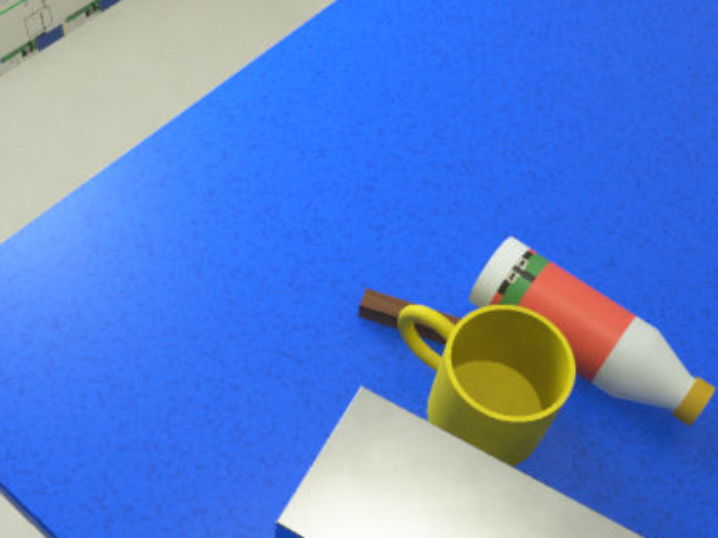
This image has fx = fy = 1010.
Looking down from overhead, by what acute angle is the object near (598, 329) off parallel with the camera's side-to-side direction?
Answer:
~37 deg
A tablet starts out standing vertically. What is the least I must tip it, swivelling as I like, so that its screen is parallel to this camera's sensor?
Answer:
~57 deg
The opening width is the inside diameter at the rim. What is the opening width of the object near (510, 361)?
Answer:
~7.1 centimeters
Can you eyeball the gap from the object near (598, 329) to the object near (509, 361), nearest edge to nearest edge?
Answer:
~1.5 centimeters
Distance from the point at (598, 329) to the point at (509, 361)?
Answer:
~6.2 centimeters
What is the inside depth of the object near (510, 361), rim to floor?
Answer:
~6.7 centimeters
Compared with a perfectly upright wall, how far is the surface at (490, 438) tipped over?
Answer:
~0 deg
